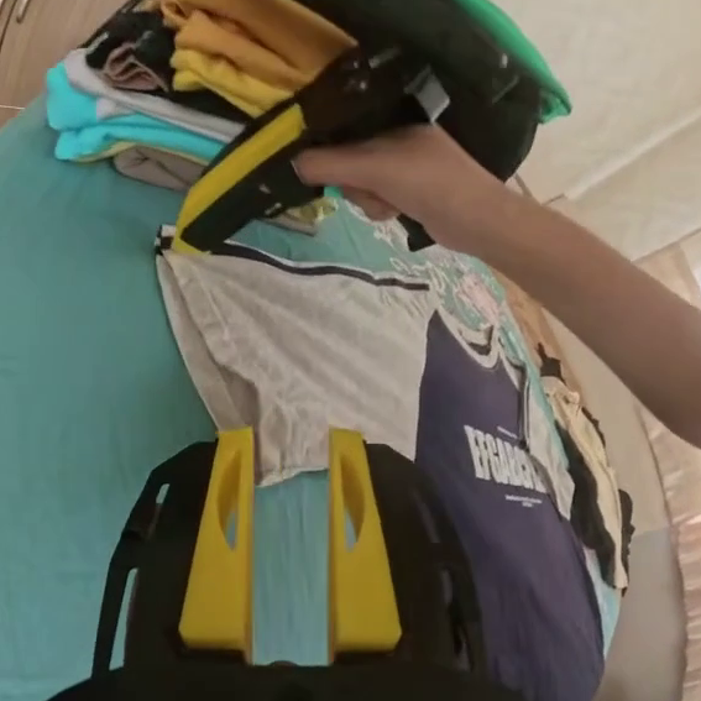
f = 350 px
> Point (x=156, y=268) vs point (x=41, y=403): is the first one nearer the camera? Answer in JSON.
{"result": false}
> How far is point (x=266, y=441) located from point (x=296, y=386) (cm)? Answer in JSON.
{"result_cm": 5.7}
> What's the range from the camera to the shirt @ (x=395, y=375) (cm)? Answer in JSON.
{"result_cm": 36.2}
